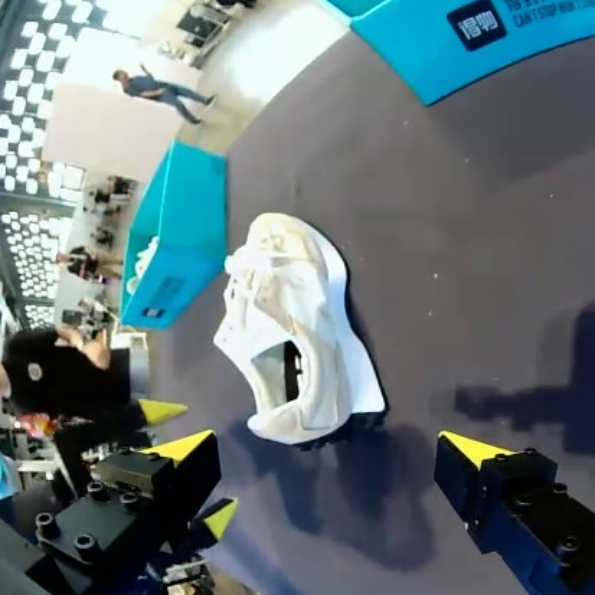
The real width of the shoe @ (x=287, y=336) is roughly 132 mm.
The depth of the shoe @ (x=287, y=336) is 256 mm.
